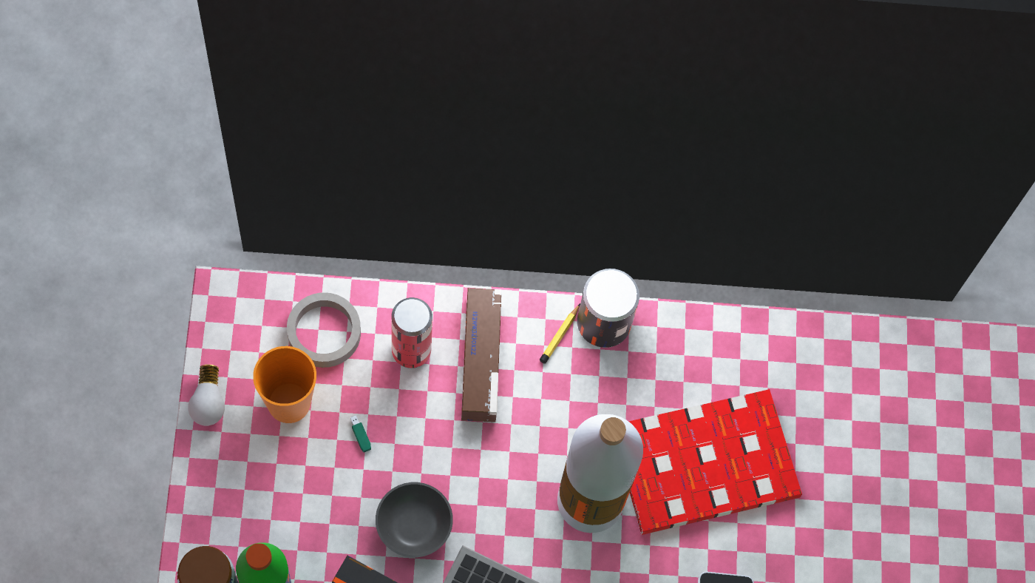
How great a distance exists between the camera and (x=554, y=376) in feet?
9.16

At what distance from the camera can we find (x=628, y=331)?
2790 mm

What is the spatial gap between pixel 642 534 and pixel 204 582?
578mm

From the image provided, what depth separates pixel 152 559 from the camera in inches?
131.34

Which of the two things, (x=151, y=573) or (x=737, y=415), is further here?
(x=151, y=573)

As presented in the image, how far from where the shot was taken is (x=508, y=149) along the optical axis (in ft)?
10.17

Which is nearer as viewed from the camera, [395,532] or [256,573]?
[256,573]

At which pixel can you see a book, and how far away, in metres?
[711,462], 2.744 metres

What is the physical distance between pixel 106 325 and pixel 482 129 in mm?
824

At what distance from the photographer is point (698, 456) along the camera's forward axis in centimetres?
274.6

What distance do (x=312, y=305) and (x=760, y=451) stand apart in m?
0.63

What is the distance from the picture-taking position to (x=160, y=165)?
3.58 meters

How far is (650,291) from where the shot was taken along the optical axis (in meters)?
3.55

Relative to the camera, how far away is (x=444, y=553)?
2697mm

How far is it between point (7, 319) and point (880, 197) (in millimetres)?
1446

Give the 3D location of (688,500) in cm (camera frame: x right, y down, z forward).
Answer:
(22.4, 27.3, 272.3)

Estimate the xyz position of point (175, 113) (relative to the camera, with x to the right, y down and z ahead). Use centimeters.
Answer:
(-59.5, -31.0, 362.2)

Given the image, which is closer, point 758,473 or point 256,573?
point 256,573
